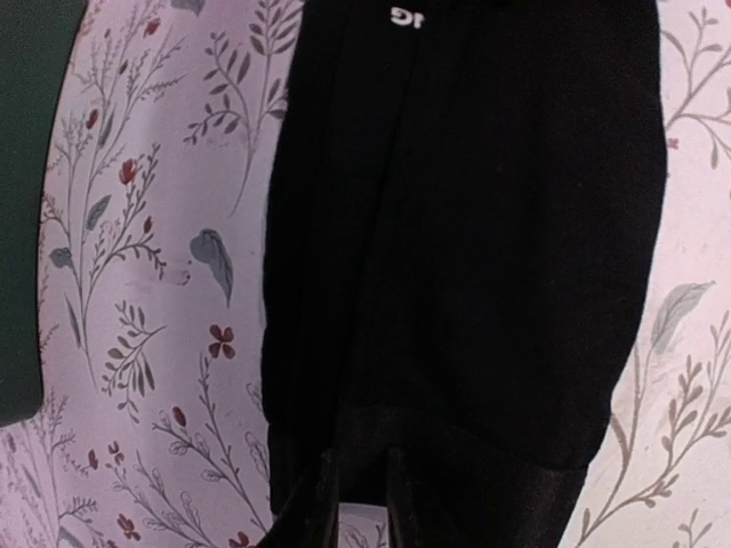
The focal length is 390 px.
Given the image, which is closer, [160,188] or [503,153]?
[503,153]

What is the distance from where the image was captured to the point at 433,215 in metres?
0.096

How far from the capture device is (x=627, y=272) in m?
0.085

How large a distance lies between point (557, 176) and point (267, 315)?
0.091 meters

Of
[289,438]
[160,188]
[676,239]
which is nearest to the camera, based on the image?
[676,239]

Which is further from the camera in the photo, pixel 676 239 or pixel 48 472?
pixel 48 472

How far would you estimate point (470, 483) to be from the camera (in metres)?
0.092

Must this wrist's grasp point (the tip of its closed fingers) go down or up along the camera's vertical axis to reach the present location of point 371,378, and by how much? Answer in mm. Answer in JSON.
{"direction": "up", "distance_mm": 23}

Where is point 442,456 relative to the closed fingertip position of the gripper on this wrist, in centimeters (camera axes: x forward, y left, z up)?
(0.1, -2.1, 0.2)

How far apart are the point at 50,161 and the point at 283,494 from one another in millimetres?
214

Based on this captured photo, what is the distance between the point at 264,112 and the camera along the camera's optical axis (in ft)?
0.403

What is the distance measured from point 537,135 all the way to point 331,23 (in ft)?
0.233

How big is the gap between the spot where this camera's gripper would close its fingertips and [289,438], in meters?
0.028

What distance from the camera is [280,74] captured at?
4.79 inches

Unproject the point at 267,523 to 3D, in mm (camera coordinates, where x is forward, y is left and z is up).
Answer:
(117, 34, -92)

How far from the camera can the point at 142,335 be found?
0.137 m

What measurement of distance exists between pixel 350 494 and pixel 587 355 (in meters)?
0.078

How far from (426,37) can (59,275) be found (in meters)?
0.198

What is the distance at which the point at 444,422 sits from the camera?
0.312ft

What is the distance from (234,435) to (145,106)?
0.141 m

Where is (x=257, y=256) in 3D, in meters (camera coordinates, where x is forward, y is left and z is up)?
(0.121, 0.033, 0.004)

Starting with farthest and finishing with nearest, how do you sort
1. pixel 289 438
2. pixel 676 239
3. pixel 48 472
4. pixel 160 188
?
pixel 48 472
pixel 160 188
pixel 289 438
pixel 676 239

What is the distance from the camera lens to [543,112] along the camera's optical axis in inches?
3.42

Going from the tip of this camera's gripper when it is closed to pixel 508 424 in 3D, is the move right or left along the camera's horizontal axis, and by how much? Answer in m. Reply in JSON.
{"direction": "right", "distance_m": 0.037}

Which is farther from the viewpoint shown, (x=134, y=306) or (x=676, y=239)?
(x=134, y=306)

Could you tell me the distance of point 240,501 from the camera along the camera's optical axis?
121 mm

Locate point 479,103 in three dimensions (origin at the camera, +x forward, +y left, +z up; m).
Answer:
(0.093, -0.031, 0.043)
